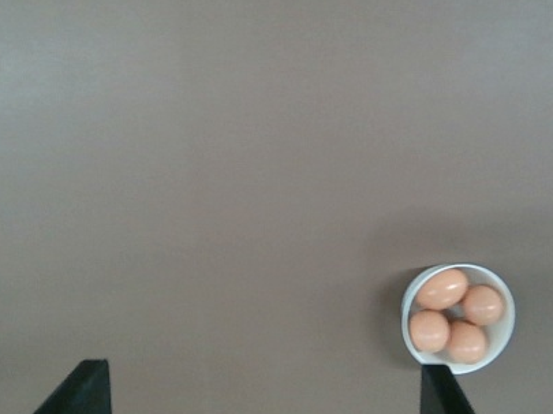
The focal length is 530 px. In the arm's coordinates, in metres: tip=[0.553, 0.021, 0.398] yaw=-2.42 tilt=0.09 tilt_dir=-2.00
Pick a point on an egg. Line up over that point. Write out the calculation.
Egg: at (428, 324)
Where the gripper would land: (260, 210)
Error right in the picture ≈ 0.168 m
Error up in the picture ≈ -0.116 m
Picture right, in the arm's axes = (cos(yaw), sin(yaw)) = (cos(-2.42), sin(-2.42)) = (-0.751, -0.661)
Picture up, in the arm's axes = (-sin(yaw), cos(yaw)) = (0.661, -0.751)
Move = error right × picture right + error up × picture up = 0.168 × (-0.751, -0.661) + (-0.116) × (0.661, -0.751) = (-0.203, -0.024) m
Goal = tip + move = (0.553, 0.021) + (-0.203, -0.024) = (0.350, -0.003) m
Distance to move = √((-0.203)² + (-0.024)²) = 0.204 m
Lined up already (within 0.02 m)? 0.204 ≥ 0.02, so no
